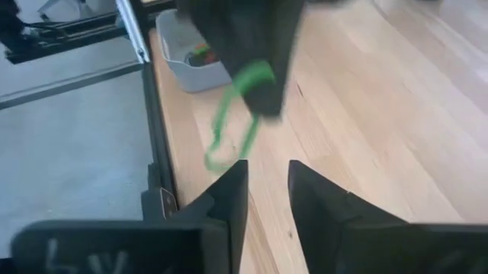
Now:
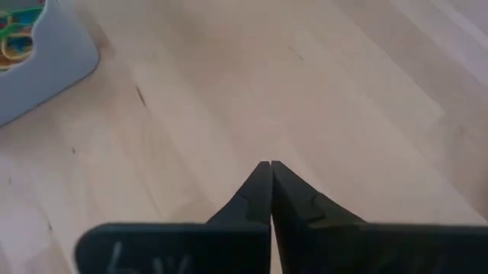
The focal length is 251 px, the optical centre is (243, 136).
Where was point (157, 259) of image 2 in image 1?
on the gripper
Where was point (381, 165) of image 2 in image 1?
[465, 167]
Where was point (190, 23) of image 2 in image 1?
[336, 63]
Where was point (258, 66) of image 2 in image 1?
[380, 94]
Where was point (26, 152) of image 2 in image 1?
[226, 108]
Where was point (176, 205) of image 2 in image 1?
[320, 157]
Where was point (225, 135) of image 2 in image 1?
[355, 126]
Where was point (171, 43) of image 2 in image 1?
[323, 71]
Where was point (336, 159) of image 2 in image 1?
[432, 156]
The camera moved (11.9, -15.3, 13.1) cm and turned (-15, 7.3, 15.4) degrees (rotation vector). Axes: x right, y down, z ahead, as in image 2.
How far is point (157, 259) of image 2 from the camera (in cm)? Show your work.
Same point in image 1: it moves with the camera, so can't triangulate
Depth ≈ 3.6 cm
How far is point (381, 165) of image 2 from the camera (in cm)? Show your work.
Same point in image 1: (465, 167)
Lens distortion: small
With the camera's turn undone = (465, 167) rotated by (15, -7.3, -15.4) degrees = (411, 49)
Parallax in y = 49 - 165 = -116 px
Pixels from centre = 49 - 136 = -87 px
Depth = (focal length × move down - pixels from centre × move ahead) / parallax = (251 × (-15.3) - (-87) × 13.1) / (-116) = (-3840.3 - (-1139.7)) / (-116) = -2700.6 / (-116) = 23.3 cm
